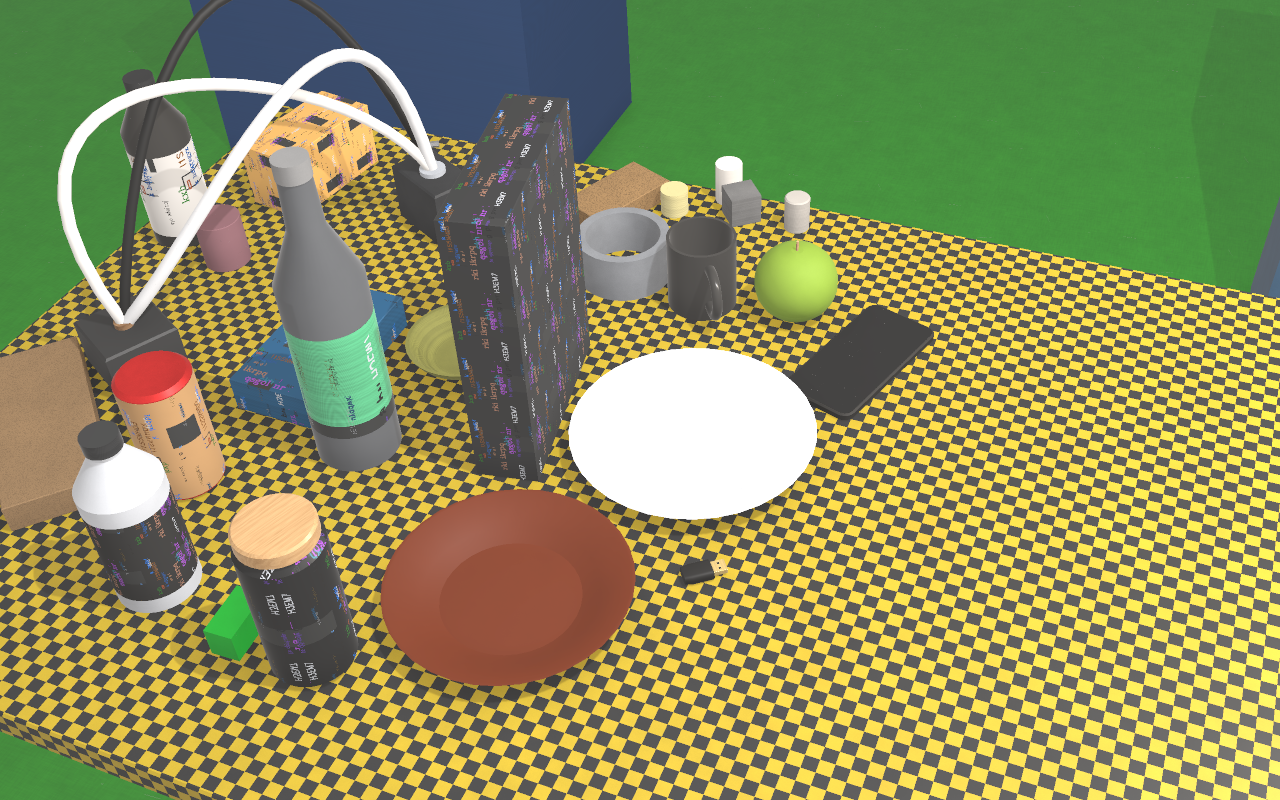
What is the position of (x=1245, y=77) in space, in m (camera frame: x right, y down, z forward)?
(1.405, -0.748, 3.210)

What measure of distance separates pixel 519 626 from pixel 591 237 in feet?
1.581

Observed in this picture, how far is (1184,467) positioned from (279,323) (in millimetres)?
863

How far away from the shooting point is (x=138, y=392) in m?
1.132

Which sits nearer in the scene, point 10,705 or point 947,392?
point 10,705

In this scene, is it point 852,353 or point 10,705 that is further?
point 852,353

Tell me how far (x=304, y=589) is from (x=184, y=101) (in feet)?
8.705

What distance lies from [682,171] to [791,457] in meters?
1.907

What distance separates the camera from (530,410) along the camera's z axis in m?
1.154

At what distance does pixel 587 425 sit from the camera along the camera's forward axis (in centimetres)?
123.1

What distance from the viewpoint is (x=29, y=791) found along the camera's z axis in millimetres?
1929

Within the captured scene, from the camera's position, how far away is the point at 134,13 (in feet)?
12.145

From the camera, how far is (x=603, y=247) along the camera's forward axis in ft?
4.733

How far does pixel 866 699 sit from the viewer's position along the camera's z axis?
40.36 inches

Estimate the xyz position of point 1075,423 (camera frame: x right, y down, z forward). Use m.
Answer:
(0.388, 0.021, 1.232)

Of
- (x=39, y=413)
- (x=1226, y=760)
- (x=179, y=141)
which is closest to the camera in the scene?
(x=1226, y=760)

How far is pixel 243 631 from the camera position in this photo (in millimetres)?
1072
